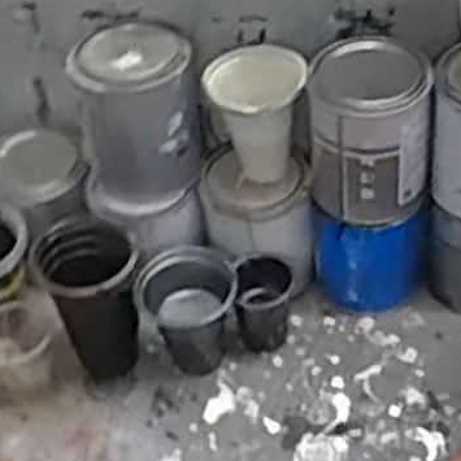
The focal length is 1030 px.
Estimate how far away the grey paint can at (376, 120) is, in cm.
94.3
